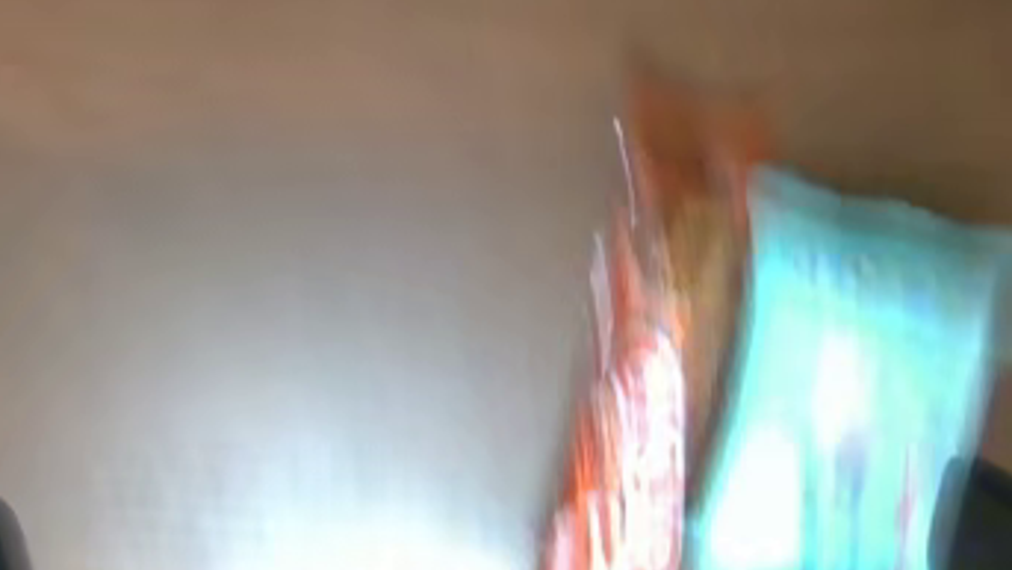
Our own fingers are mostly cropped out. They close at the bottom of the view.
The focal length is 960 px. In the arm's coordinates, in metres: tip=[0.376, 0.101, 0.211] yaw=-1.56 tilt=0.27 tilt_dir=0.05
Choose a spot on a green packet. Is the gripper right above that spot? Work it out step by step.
Green packet: at (886, 287)
Going straight down, the gripper lands at: (467, 211)
Gap right in the image ≈ 0.130 m
Gap up in the image ≈ -0.019 m
Image right, in the arm's axes = (cos(yaw), sin(yaw)) = (cos(-1.56), sin(-1.56)) = (0.011, -1.000)
Image up, in the arm's axes = (-sin(yaw), cos(yaw)) = (1.000, 0.011)
Move = gap right · image right + gap up · image up = 0.130 · (0.011, -1.000) + (-0.019) · (1.000, 0.011) = (-0.018, -0.130) m
New position = tip + move = (0.376, 0.101) + (-0.018, -0.130) = (0.358, -0.029) m
Length of the move = √((-0.018)² + (-0.130)²) = 0.131 m
Lined up (within 0.02 m)? 0.131 ≥ 0.02, so no
